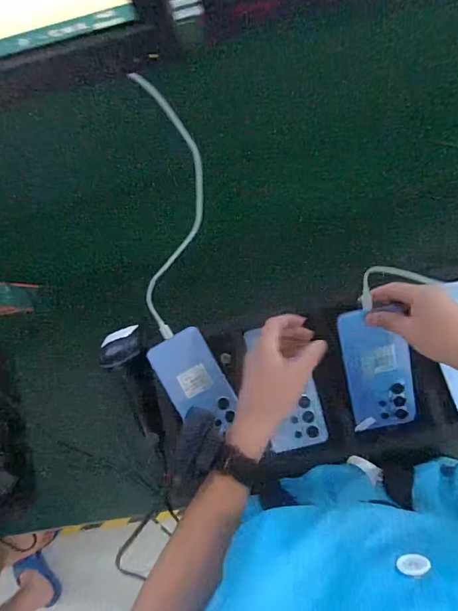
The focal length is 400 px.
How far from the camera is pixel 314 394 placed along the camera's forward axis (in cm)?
54.9

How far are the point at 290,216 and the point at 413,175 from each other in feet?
0.506

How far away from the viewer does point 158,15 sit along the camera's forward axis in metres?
0.410

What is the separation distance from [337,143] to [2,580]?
142.0cm

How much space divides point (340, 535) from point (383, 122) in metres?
0.429

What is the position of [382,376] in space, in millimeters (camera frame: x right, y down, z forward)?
(195, 90, 512)

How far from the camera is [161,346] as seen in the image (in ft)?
1.785

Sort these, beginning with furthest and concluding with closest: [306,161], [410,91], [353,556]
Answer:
[306,161], [410,91], [353,556]

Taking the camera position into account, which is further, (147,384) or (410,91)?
(147,384)

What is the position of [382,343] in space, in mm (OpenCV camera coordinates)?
(190, 47, 498)

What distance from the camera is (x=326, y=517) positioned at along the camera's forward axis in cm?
32.0

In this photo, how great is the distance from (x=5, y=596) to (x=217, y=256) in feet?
4.073

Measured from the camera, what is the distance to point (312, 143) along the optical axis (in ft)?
1.638

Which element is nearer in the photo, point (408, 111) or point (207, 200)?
point (408, 111)

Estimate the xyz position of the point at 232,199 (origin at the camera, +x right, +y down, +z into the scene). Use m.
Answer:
(0.005, -0.139, 0.529)

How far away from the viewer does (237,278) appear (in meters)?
0.566

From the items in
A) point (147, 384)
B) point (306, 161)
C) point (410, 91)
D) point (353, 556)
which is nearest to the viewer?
point (353, 556)

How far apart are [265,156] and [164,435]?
1.288 ft

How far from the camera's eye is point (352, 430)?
0.541 meters

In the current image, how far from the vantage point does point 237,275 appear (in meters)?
0.566

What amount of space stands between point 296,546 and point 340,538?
3.3 cm

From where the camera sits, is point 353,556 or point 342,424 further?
point 342,424

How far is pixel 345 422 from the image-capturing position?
54.4cm
